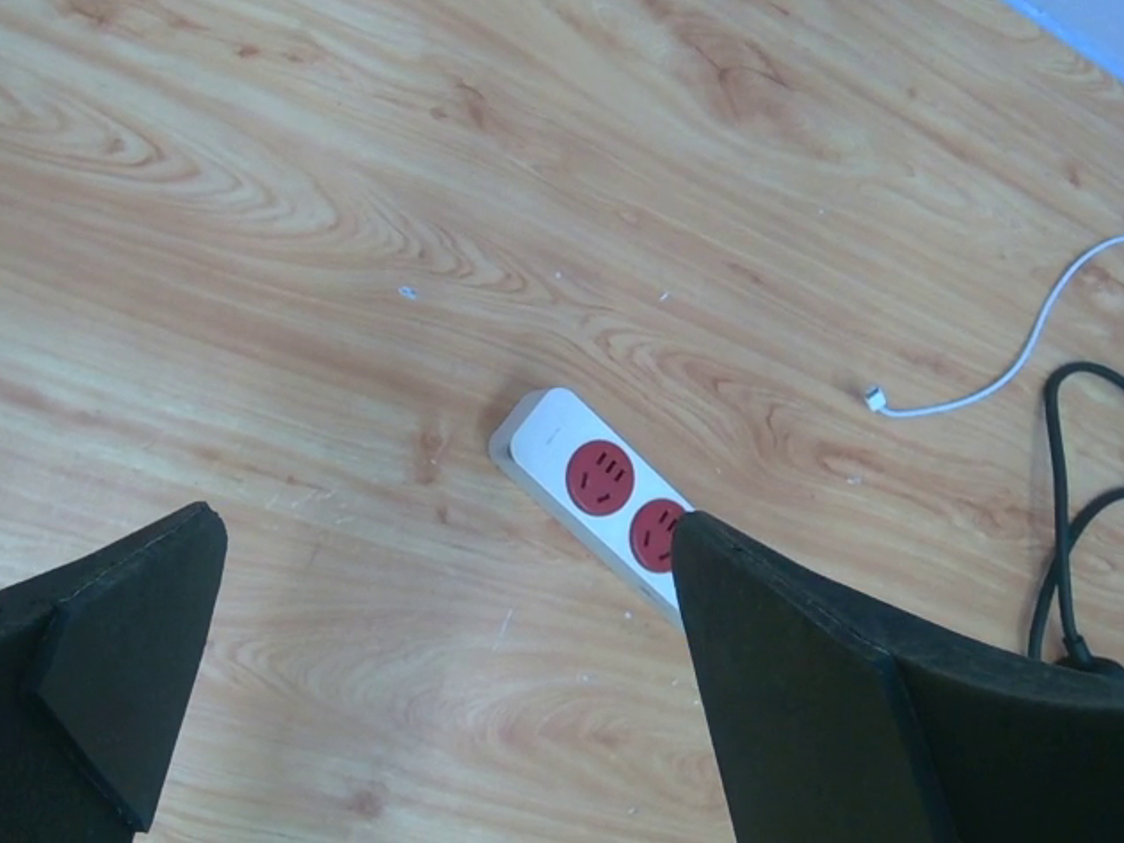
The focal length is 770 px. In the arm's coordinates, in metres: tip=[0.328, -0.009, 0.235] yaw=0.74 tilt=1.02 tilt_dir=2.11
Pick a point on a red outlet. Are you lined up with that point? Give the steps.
Red outlet: at (598, 470)
Spot straight below the gripper: (311, 513)
Error right in the image ≈ 0.133 m
Error up in the image ≈ 0.023 m
Image right, in the arm's axes = (cos(yaw), sin(yaw)) = (cos(0.74), sin(0.74)) = (0.738, 0.674)
Image up, in the arm's axes = (-sin(yaw), cos(yaw)) = (-0.674, 0.738)
Move = error right * image right + error up * image up = 0.133 * (0.738, 0.674) + 0.023 * (-0.674, 0.738) = (0.083, 0.107) m
Goal = tip + move = (0.328, -0.009) + (0.083, 0.107) = (0.411, 0.098) m
Distance to move = sqrt(0.083^2 + 0.107^2) = 0.135 m
Lined up (within 0.02 m)? 0.135 >= 0.02, so no
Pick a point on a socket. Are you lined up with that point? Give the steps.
Socket: at (552, 447)
Spot straight below the gripper: (311, 513)
Error right in the image ≈ 0.110 m
Error up in the image ≈ 0.033 m
Image right, in the arm's axes = (cos(yaw), sin(yaw)) = (cos(0.74), sin(0.74)) = (0.738, 0.674)
Image up, in the arm's axes = (-sin(yaw), cos(yaw)) = (-0.674, 0.738)
Move = error right * image right + error up * image up = 0.110 * (0.738, 0.674) + 0.033 * (-0.674, 0.738) = (0.059, 0.098) m
Goal = tip + move = (0.328, -0.009) + (0.059, 0.098) = (0.387, 0.089) m
Distance to move = sqrt(0.059^2 + 0.098^2) = 0.114 m
Lined up (within 0.02 m)? 0.114 >= 0.02, so no
